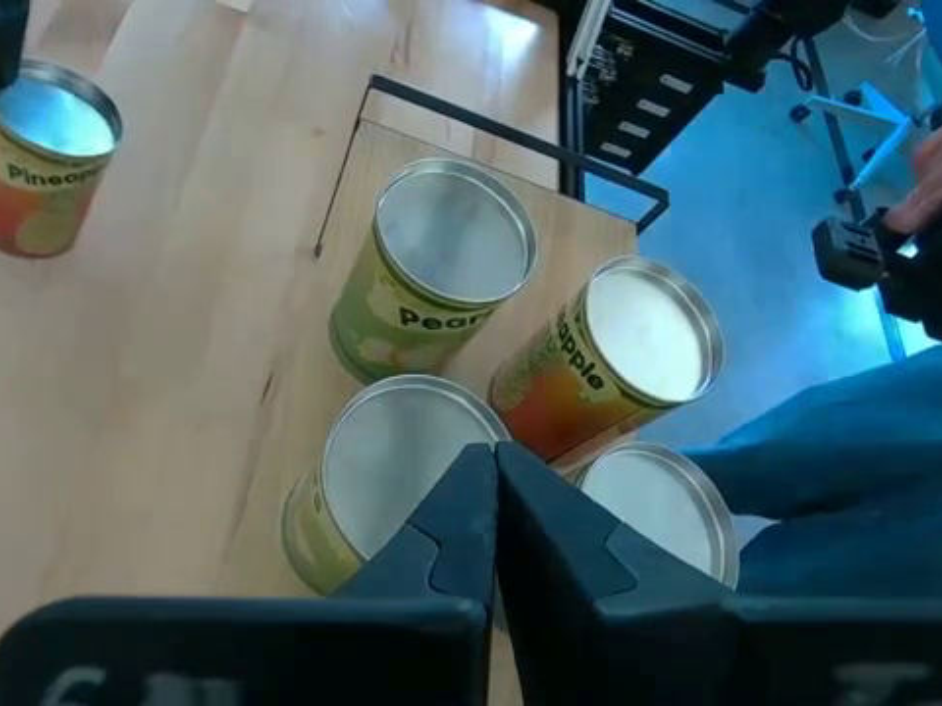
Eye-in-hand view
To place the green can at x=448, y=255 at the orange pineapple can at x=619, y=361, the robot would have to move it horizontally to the right in the image.
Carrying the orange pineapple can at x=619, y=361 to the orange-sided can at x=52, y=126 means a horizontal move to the left in the frame.
